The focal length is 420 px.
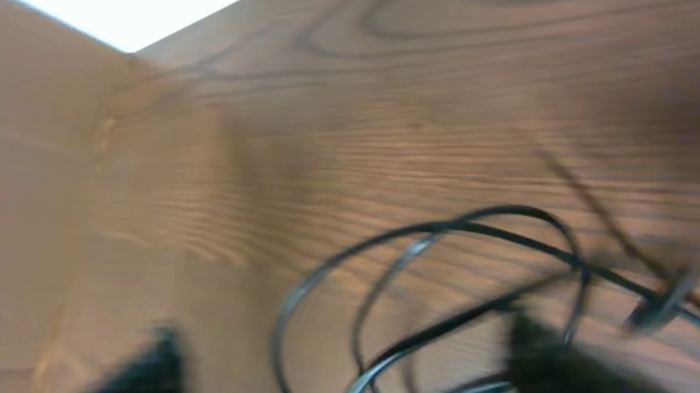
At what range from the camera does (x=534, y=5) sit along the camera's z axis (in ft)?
0.971

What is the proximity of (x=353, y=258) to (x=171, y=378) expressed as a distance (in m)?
0.251

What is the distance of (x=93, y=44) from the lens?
740 millimetres

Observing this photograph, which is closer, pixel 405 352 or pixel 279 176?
pixel 405 352

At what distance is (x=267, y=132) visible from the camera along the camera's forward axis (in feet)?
1.478

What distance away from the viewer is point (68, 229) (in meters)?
0.719

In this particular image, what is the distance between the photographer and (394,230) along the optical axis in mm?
321

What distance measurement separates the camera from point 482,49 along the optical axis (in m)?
0.313

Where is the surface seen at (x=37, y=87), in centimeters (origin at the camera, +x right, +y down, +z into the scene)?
(-52.9, -18.5, 67.8)

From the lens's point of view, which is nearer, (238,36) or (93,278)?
(238,36)

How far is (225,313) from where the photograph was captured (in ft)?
1.376

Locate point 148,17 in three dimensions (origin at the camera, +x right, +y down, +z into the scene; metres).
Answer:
(-0.321, -0.286, 0.651)

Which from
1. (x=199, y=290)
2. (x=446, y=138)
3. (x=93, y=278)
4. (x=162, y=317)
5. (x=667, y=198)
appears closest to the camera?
(x=667, y=198)

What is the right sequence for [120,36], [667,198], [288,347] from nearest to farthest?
[667,198] < [288,347] < [120,36]

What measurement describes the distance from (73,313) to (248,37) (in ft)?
1.759

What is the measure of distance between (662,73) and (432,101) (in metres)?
0.142

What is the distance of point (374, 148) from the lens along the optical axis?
0.353m

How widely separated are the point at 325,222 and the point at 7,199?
61.0 centimetres

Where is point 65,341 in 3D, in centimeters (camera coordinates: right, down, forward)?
(-47.0, 24.0, 65.5)

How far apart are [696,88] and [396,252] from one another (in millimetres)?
199

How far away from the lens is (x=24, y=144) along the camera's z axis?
0.668m

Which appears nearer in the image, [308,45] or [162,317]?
[308,45]

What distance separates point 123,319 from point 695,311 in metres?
0.603
